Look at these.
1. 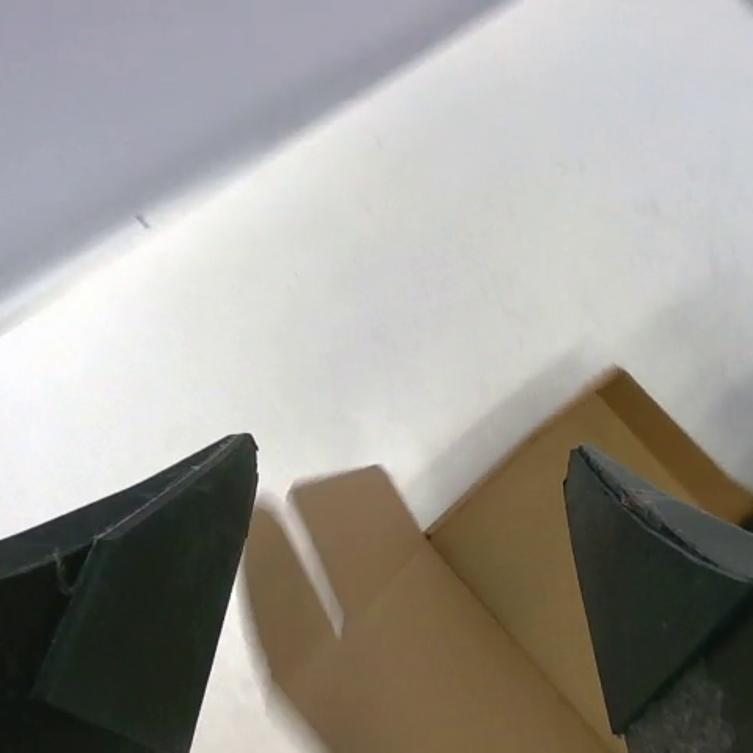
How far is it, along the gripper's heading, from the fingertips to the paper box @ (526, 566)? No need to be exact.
113 mm

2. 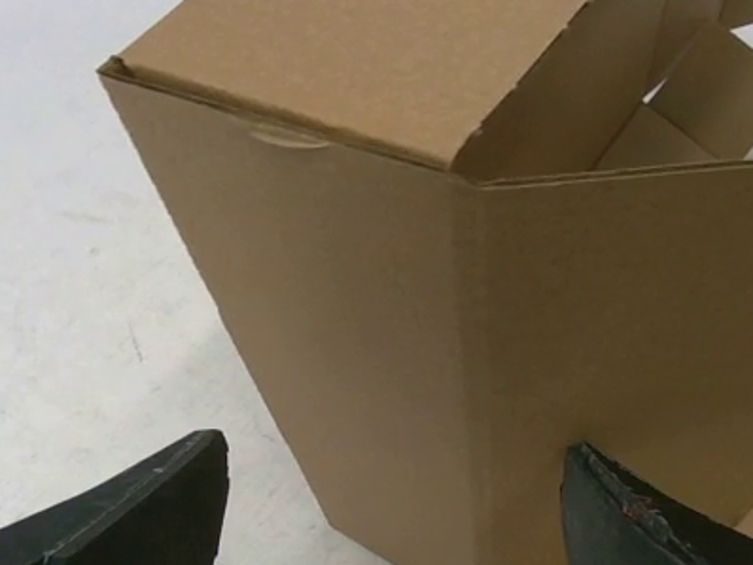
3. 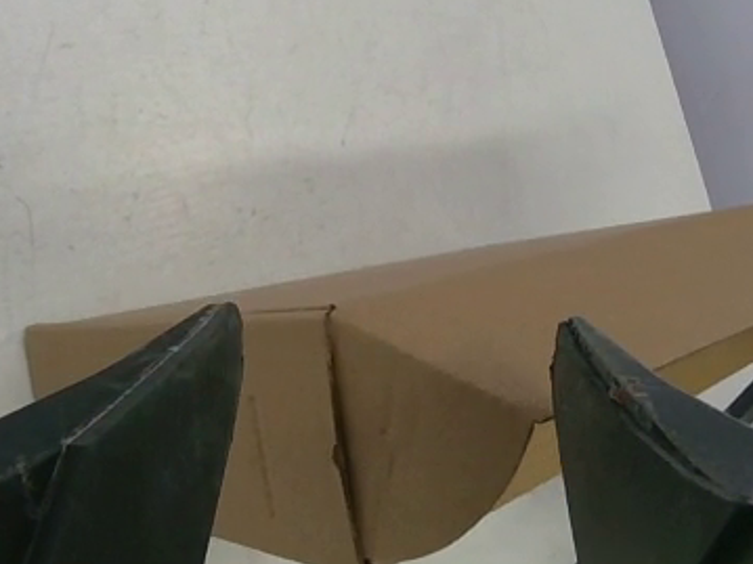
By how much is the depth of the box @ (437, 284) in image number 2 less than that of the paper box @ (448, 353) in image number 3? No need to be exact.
52 mm

